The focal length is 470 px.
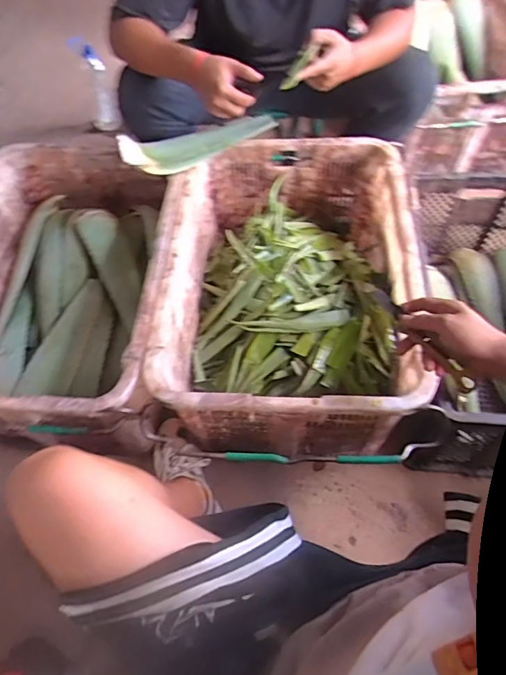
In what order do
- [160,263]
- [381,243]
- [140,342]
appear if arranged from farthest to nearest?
[381,243] → [160,263] → [140,342]

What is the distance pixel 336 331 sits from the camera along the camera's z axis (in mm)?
949

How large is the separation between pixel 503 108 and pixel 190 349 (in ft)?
4.275

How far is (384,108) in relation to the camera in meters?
1.256

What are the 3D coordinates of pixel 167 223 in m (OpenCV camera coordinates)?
(-0.183, -0.244, 0.995)

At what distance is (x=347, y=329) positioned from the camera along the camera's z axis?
95.0cm

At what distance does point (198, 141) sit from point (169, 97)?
120 mm

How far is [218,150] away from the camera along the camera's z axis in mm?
1158

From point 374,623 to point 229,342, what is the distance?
0.691 metres

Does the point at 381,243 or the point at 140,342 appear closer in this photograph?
the point at 140,342

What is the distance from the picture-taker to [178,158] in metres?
1.092

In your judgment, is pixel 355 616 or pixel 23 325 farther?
pixel 23 325

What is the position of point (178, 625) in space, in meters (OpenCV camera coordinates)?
(-0.075, 0.293, 0.474)

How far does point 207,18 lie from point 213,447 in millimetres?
1005

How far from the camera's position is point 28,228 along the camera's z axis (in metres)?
1.209

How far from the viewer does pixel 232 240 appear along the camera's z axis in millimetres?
1106

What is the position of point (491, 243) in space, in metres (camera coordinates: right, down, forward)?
(0.728, -0.286, 1.426)

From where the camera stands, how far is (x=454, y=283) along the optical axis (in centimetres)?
133.7

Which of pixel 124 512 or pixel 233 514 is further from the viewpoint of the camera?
pixel 233 514

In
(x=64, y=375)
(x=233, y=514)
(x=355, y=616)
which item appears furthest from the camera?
(x=64, y=375)

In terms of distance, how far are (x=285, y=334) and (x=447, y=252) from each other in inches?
29.92

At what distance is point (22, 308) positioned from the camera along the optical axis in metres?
1.127

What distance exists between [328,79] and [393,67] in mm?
299
